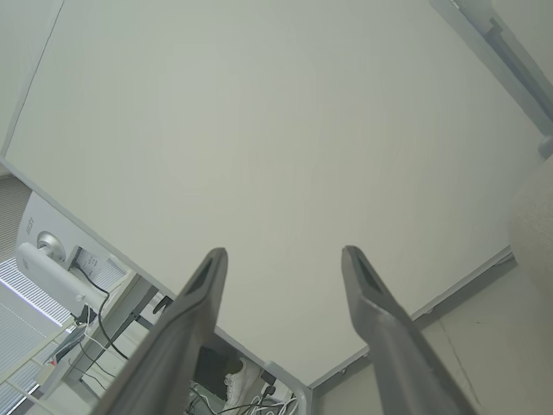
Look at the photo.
Operator: Judge whether the spot at pixel <272, 344> lies more than 40 cm away from the camera.
[A] Yes
[B] No
Robot: [A] Yes
Operator: I'd like to know which is nearer the camera: the spot at pixel <147, 261> or the spot at pixel <400, 29>.
[A] the spot at pixel <400, 29>
[B] the spot at pixel <147, 261>
Robot: [A] the spot at pixel <400, 29>
Operator: How far into the scene is the spot at pixel <212, 110>, counting from the camera?
[A] 113.9 cm
[B] 25.8 cm
[C] 42.3 cm
[D] 69.4 cm
Robot: [D] 69.4 cm
Operator: When you look at this photo, can you tell me which of the two, the spot at pixel <195, 60> or the spot at pixel <131, 257>, is positioned farther away from the camera that took it?
[A] the spot at pixel <195, 60>
[B] the spot at pixel <131, 257>
Robot: [B] the spot at pixel <131, 257>
Operator: Please report the distance between the lens and the spot at pixel <144, 355>.
[A] 1.4 cm
[B] 6.4 cm
[C] 13.6 cm
[D] 3.0 cm
Robot: [B] 6.4 cm
Operator: Please estimate how far the spot at pixel <212, 110> lies from the spot at pixel <131, 257>.
[A] 50.6 cm
[B] 29.1 cm
Robot: [A] 50.6 cm
Operator: The spot at pixel <144, 355> to the spot at pixel <400, 29>, how far?
[A] 71.9 cm
[B] 48.0 cm
Robot: [A] 71.9 cm
